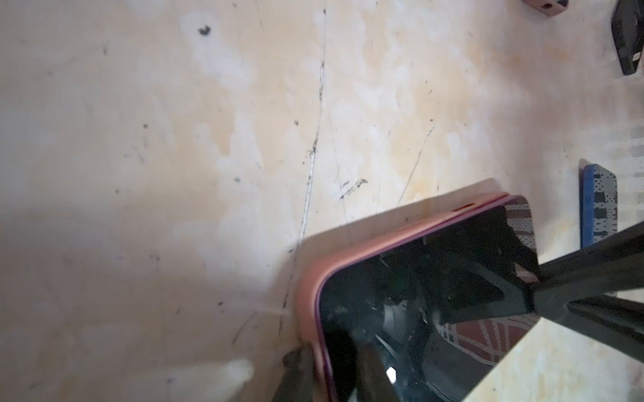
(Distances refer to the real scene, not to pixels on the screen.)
Q: distance between the spot at (408, 386) and the spot at (206, 332)? Reply in plain English.
About 75 millimeters apart.

I want to know how far the spot at (206, 332) is from the camera. Reply in plain English.
It's about 86 millimeters away.

please estimate depth for the spot at (316, 137)
Reply in plain English.
Roughly 109 millimeters from the viewpoint.

The spot at (408, 386) — depth? Reply in plain English.
Roughly 106 millimeters.

camera to the spot at (446, 276) distance pls
Reply in plain English.
Roughly 121 millimeters from the viewpoint.

Tell me if the spot at (153, 137) is farther away than the spot at (505, 315). (Y/N)
N.

Depth reading at the spot at (372, 86)? Reply in plain English.
Close to 125 millimeters.

What is the Euclidean distance between the spot at (446, 276) and the spot at (505, 315)? Reply in plain English.
Around 48 millimeters.

